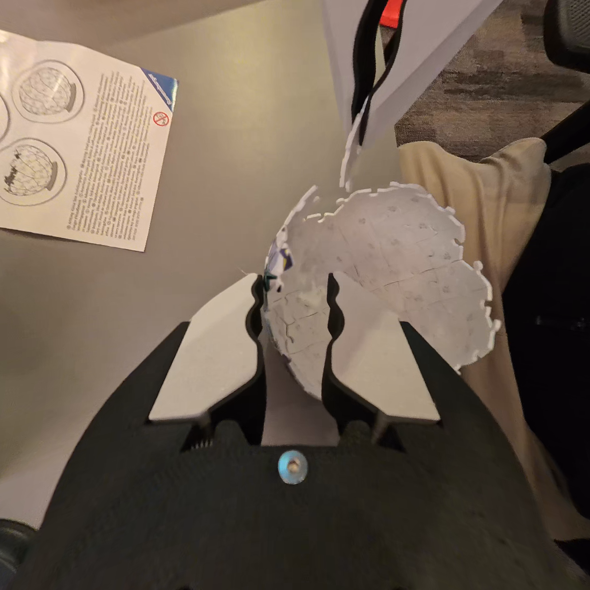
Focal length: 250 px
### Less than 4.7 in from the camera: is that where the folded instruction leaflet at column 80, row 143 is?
No.

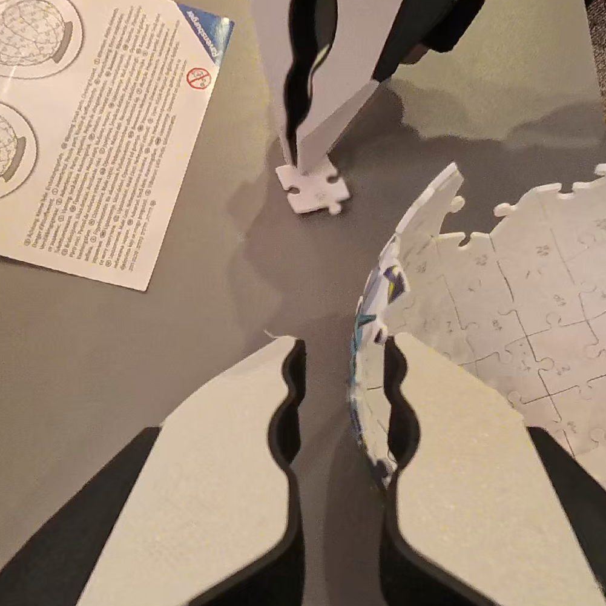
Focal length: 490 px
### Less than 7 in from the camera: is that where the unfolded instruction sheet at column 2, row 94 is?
No.

